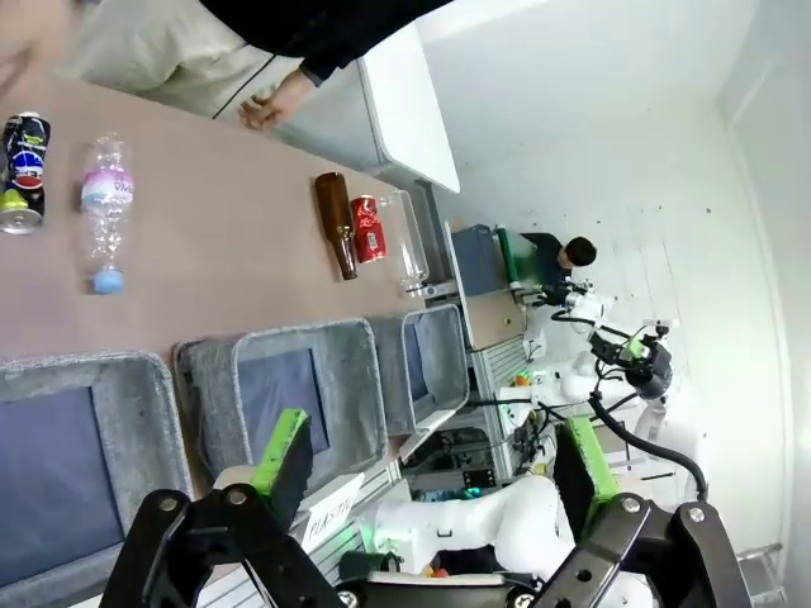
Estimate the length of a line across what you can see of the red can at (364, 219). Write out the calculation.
Real size ≈ 12.8 cm
Edges: (360, 196), (373, 259)
Size in pixels = √((373 − 360)² + (259 − 196)²) = 64 px
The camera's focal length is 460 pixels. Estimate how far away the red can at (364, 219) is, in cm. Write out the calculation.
Distance = focal length × real size / size in pixels = 460 × 12.8 / 64 = 92.0 cm
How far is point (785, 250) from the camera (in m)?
2.427
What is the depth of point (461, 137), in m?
3.269
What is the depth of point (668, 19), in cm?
193.4
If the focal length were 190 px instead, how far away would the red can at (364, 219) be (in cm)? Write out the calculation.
Distance = focal length × real size / size in pixels = 190 × 12.8 / 64 = 38.0 cm
